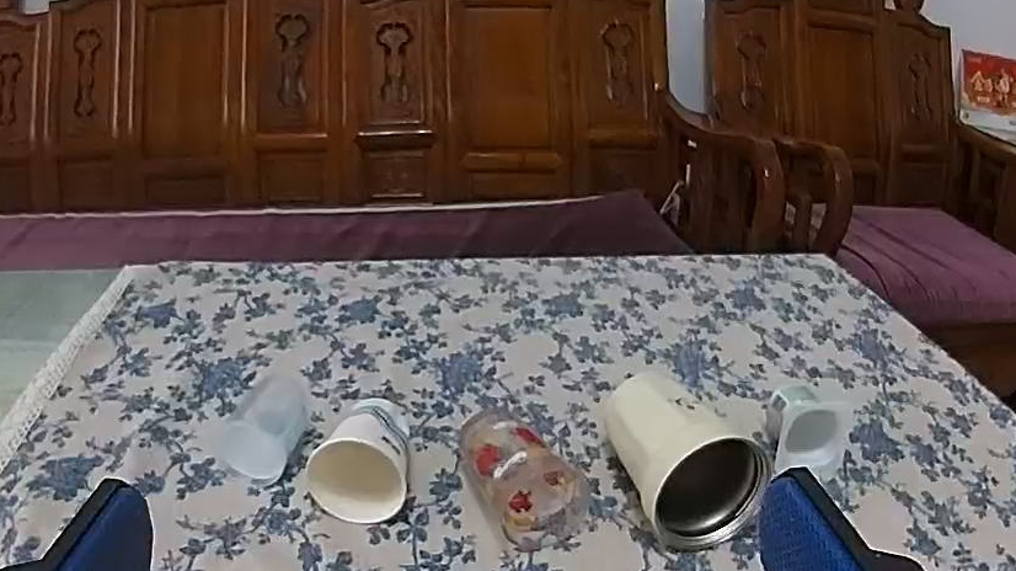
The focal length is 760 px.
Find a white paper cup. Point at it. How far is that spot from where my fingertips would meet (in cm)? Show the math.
Where the fingertips would meet: pixel (456, 465), depth ≈ 13.1 cm
White paper cup: pixel (359, 473), depth ≈ 51.3 cm
Ahead = object depth - fingertip depth = 51.3 - 13.1 = 38.2 cm
Right of the fingertips ≈ -6.9 cm
Down from the fingertips ≈ 10.8 cm
Total distance = sqrt(ahead^2 + right^2 + down^2) = sqrt(38.2^2 + (-6.9)^2 + 10.8^2) = 40.3 cm
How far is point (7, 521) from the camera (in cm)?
48.4
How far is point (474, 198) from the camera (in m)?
1.621
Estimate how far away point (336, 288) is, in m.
0.905
